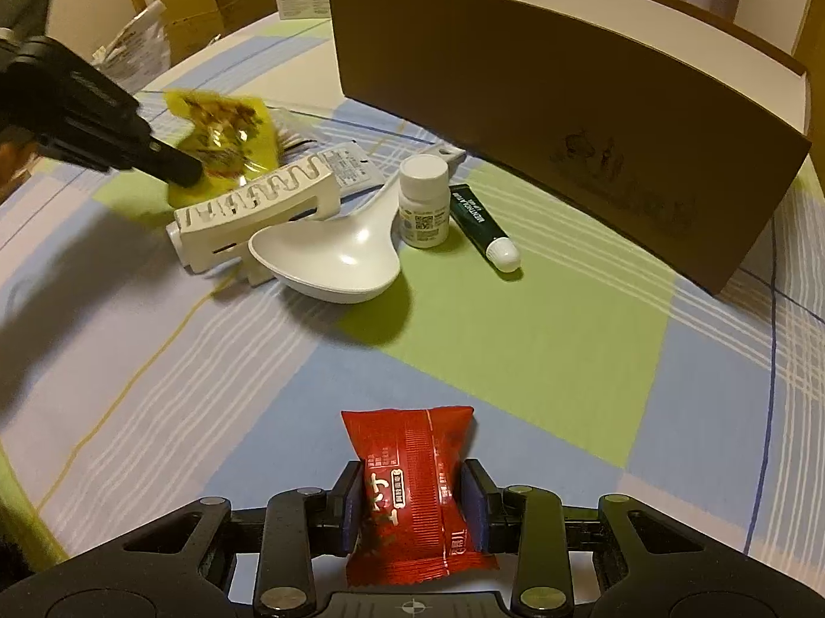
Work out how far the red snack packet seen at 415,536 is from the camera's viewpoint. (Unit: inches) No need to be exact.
5 in
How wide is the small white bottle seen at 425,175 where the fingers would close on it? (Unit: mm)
25 mm
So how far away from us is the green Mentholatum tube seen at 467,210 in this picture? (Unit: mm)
227 mm
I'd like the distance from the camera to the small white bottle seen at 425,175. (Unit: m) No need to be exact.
0.19 m
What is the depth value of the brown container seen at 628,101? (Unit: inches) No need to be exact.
7 in
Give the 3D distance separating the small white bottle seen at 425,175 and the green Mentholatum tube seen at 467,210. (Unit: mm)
42 mm
